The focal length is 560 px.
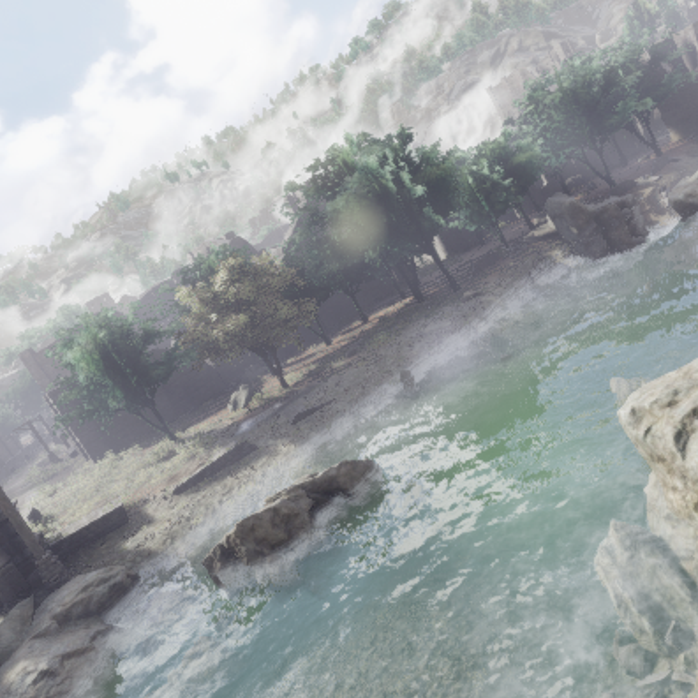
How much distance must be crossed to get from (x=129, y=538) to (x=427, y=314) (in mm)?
20090

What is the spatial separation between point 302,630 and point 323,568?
6.77ft

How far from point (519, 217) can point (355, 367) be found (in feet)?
119

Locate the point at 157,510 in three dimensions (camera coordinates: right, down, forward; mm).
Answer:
(-8038, 6704, 25935)

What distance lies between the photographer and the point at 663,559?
10523 mm

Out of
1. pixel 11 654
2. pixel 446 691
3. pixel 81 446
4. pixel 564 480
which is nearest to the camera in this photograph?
pixel 446 691

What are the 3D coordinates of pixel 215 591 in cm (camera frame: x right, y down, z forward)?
(-431, 790, 2033)

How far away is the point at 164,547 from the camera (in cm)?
2311

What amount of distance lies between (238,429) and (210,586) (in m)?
10.9

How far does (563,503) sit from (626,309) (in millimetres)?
13939

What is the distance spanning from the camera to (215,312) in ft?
103

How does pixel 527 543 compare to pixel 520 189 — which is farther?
pixel 520 189

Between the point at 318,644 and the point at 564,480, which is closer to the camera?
the point at 318,644

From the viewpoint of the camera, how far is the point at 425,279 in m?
50.6

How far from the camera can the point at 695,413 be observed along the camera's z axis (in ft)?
32.4

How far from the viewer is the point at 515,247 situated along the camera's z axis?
41493 millimetres

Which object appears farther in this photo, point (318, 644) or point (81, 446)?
point (81, 446)

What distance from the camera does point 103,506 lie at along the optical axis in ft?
89.3

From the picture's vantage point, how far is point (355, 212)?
35.6m

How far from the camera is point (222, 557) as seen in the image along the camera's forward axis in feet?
61.6

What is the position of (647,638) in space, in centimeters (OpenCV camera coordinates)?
(509, 485, 980)

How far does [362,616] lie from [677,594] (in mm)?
7549

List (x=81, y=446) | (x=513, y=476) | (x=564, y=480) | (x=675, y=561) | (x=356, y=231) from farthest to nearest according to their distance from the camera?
(x=81, y=446) → (x=356, y=231) → (x=513, y=476) → (x=564, y=480) → (x=675, y=561)
